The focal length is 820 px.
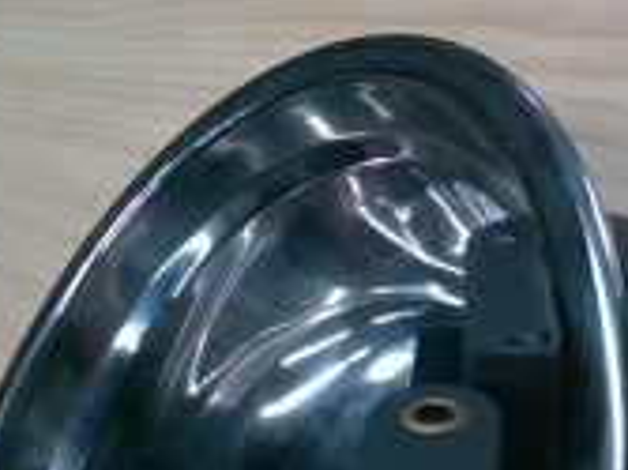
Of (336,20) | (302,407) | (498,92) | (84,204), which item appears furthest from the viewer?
(84,204)

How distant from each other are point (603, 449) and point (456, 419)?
0.57 inches

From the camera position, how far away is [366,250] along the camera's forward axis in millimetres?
165

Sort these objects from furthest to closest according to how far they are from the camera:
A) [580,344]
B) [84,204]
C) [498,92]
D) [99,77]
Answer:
1. [99,77]
2. [84,204]
3. [498,92]
4. [580,344]

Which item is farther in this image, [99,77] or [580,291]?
[99,77]

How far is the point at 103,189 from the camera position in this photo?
0.271 meters

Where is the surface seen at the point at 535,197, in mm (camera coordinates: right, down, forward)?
(25, -4, 89)

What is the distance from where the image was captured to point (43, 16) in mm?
367

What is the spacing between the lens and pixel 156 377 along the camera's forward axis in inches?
7.09

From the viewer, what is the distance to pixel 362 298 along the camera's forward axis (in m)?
0.166

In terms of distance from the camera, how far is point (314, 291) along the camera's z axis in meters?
0.171

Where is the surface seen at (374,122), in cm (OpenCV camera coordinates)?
(1.2, -2.1, 15.2)

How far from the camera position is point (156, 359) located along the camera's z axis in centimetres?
18.1

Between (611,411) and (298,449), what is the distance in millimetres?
101

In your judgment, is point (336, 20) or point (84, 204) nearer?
point (336, 20)

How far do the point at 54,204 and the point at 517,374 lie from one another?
0.231 meters

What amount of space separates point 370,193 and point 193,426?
6.0cm

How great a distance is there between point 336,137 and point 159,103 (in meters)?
0.129

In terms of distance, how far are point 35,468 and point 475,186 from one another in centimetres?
10.2

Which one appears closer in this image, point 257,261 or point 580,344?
point 580,344

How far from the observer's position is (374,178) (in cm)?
16.2

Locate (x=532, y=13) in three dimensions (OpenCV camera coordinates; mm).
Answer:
(55, -57, 203)

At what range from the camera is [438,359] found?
8.4cm
